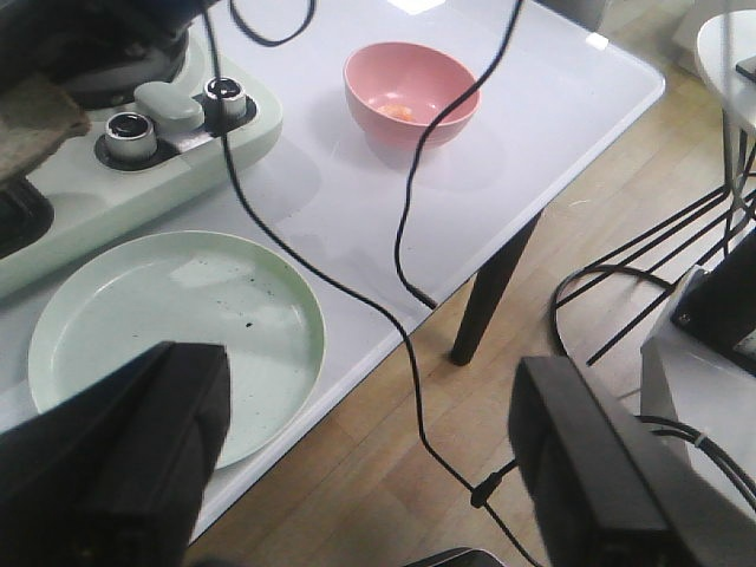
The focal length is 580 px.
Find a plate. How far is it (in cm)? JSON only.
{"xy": [216, 288], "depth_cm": 43.6}
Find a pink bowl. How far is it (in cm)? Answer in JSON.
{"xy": [399, 83], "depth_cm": 61.3}
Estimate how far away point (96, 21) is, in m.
0.29
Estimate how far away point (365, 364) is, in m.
0.42
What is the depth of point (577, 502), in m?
0.08
